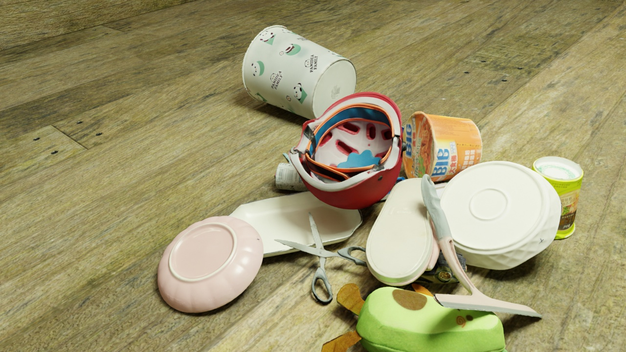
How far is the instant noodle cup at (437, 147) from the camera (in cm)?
90.8
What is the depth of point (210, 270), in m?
0.747
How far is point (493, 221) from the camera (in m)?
0.746
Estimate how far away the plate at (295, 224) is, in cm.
85.9
